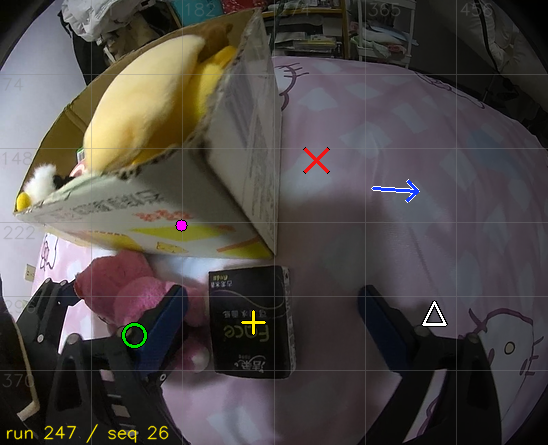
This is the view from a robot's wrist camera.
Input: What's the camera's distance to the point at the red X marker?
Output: Roughly 15.9 cm.
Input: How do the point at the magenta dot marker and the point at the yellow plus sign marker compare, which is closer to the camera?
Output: The point at the magenta dot marker.
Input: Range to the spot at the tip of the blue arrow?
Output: Roughly 13.5 cm.
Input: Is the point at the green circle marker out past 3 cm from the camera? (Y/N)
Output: Y.
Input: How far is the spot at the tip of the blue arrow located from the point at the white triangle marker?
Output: Roughly 9.1 cm.
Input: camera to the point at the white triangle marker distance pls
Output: Roughly 10.2 cm.
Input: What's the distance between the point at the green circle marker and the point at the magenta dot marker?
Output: Roughly 5.1 cm.
